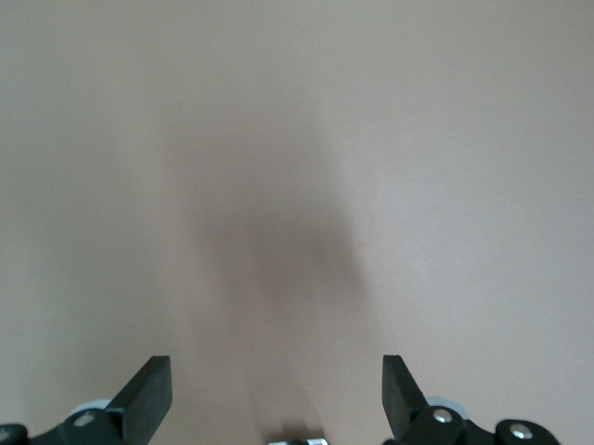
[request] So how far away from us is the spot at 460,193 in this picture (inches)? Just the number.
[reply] 11
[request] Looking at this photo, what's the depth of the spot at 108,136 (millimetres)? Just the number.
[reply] 319
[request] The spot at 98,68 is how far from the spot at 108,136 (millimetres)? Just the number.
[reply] 62
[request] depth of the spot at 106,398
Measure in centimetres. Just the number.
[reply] 33
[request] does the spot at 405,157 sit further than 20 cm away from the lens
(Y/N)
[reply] Y
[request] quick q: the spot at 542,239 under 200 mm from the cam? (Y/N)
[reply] N
